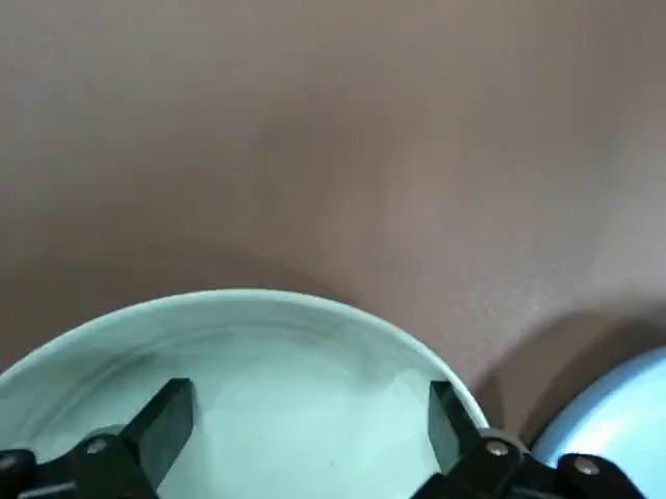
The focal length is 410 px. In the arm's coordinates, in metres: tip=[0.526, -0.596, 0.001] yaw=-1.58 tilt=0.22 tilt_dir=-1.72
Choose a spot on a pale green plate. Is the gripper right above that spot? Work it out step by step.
Pale green plate: pixel (260, 374)
Spot straight below the gripper: (313, 386)
Error right in the image ≈ -0.020 m
Error up in the image ≈ 0.010 m
Image right, in the arm's axes = (cos(yaw), sin(yaw)) = (cos(-1.58), sin(-1.58)) = (-0.009, -1.000)
Image up, in the arm's axes = (-sin(yaw), cos(yaw)) = (1.000, -0.009)
Move = error right × image right + error up × image up = -0.020 × (-0.009, -1.000) + 0.010 × (1.000, -0.009) = (0.010, 0.020) m
New position = tip + move = (0.526, -0.596) + (0.010, 0.020) = (0.536, -0.576) m
Length of the move = √(0.010² + 0.020²) = 0.022 m
Lined up (within 0.02 m)? 0.022 ≥ 0.02, so no
